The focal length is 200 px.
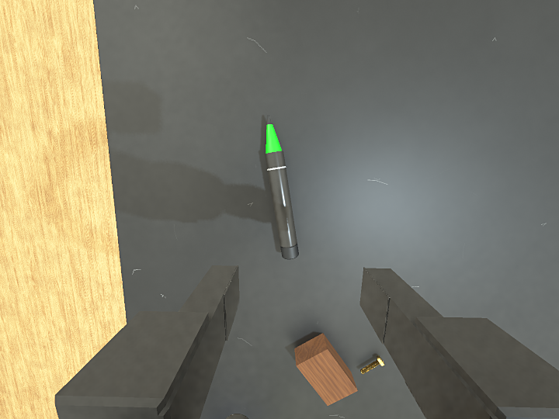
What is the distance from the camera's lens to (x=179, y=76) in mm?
169

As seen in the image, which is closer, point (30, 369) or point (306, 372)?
point (306, 372)

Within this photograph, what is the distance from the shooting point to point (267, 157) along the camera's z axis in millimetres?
170

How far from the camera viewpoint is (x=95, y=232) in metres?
0.946

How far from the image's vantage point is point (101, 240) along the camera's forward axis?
0.955 meters

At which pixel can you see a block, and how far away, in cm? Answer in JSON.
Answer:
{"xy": [324, 369], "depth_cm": 21.0}

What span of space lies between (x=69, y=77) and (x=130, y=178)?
3.519 ft

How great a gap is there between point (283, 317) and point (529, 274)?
26.4 centimetres

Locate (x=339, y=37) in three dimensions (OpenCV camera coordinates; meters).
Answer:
(0.050, -0.142, 0.164)

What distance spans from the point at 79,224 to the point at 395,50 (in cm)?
130.9

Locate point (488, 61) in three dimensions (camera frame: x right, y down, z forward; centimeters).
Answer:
(17.7, -12.5, 16.9)

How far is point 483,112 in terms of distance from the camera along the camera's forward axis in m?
0.177

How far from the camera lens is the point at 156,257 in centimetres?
20.4

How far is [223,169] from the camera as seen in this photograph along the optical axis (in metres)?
0.186

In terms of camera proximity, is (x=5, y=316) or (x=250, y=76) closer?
(x=250, y=76)

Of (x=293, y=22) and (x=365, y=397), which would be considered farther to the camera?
(x=365, y=397)

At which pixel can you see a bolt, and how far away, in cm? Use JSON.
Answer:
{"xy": [373, 365], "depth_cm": 22.6}

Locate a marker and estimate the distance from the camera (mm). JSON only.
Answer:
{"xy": [280, 194], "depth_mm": 174}

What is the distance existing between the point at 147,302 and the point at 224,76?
238mm

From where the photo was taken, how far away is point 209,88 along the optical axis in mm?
171
